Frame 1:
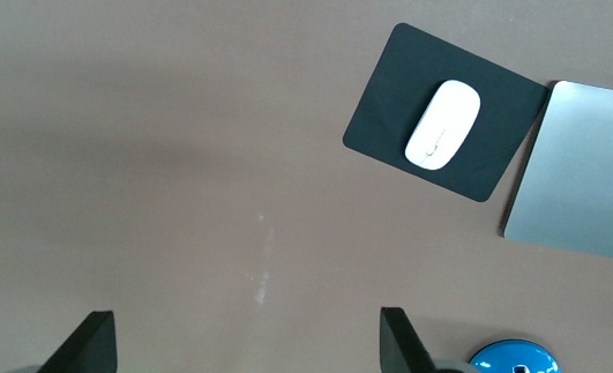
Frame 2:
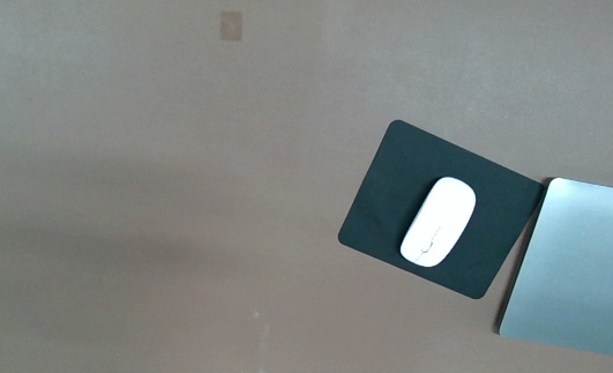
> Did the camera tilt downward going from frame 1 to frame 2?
No.
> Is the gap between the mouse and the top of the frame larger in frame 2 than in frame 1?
Yes.
